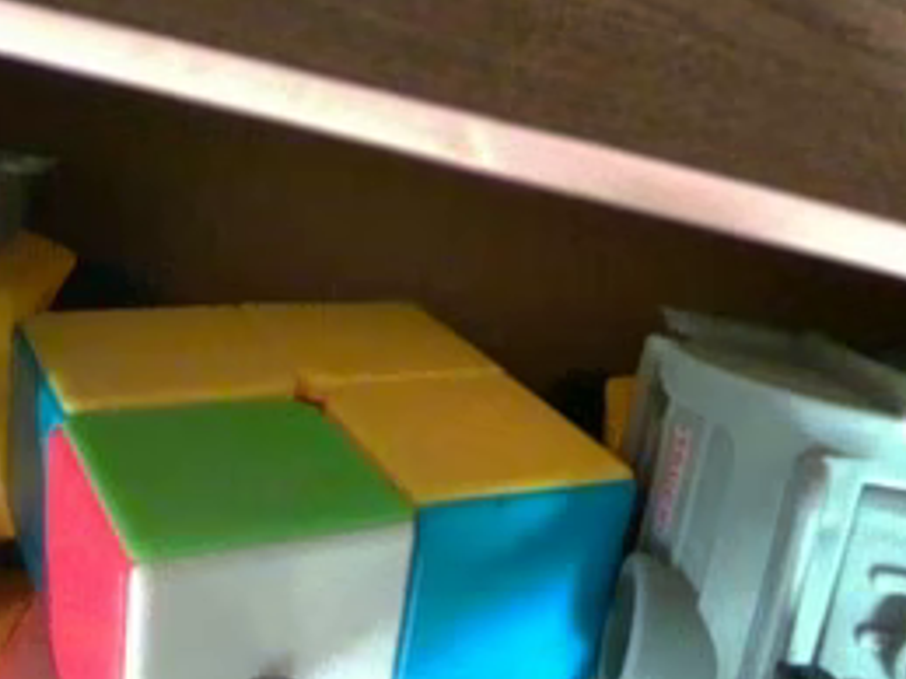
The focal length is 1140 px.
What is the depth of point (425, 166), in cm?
16.6
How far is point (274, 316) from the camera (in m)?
0.156
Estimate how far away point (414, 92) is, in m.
0.160
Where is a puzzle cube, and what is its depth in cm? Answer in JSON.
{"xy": [225, 551], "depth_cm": 11.1}
